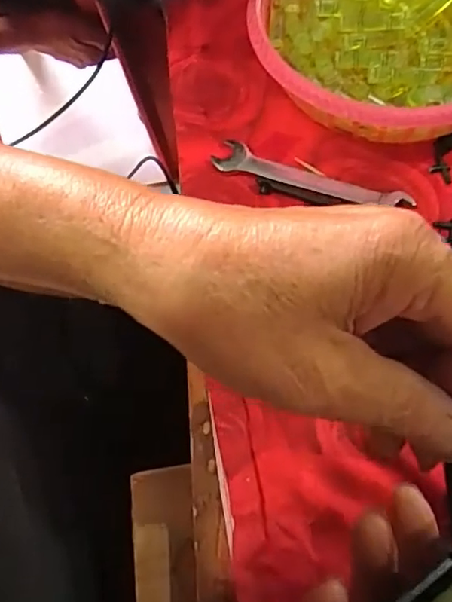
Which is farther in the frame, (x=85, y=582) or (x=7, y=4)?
(x=7, y=4)

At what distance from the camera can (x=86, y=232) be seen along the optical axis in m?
0.17

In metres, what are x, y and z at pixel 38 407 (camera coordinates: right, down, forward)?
(-0.113, 0.062, 0.354)

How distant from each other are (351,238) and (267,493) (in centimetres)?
15.1

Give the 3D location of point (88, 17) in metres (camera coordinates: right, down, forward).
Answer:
(-0.156, -0.321, 0.601)

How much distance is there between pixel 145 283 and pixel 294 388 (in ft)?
0.17

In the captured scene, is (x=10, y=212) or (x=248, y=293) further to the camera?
(x=10, y=212)

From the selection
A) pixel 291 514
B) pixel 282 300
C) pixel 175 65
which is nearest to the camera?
pixel 282 300

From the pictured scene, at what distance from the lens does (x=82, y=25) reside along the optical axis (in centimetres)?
60.8

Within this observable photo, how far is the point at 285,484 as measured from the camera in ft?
0.89

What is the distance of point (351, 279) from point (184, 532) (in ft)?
0.59

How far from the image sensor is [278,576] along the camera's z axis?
0.26m

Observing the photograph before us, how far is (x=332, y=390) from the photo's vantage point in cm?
16.6

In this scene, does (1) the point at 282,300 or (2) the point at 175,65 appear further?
(2) the point at 175,65

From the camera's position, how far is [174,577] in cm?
28.3

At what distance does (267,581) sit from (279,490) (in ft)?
0.12

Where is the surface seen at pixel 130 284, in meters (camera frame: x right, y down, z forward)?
(-0.029, -0.006, 0.171)

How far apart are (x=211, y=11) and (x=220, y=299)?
0.976ft

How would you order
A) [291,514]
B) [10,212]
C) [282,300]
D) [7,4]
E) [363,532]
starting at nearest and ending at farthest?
1. [282,300]
2. [10,212]
3. [363,532]
4. [291,514]
5. [7,4]

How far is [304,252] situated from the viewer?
0.16 metres

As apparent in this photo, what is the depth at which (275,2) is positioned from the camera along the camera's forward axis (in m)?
0.33

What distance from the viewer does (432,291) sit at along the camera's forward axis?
0.16m
